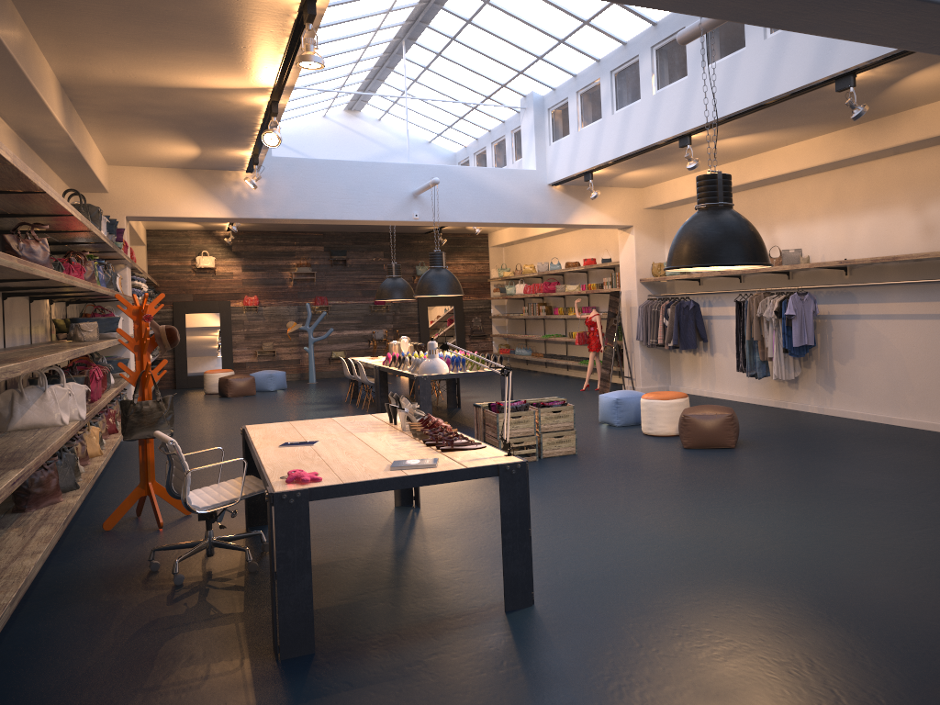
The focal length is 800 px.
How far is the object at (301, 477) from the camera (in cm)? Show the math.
Edges: (284, 477), (322, 477)
Actual size ≈ 17.7 cm
Size in the image = 322 - 284 = 38 px
Distance from the camera = focal length · actual size / size in the image = 800 · 17.7 / 38 = 372.6 cm
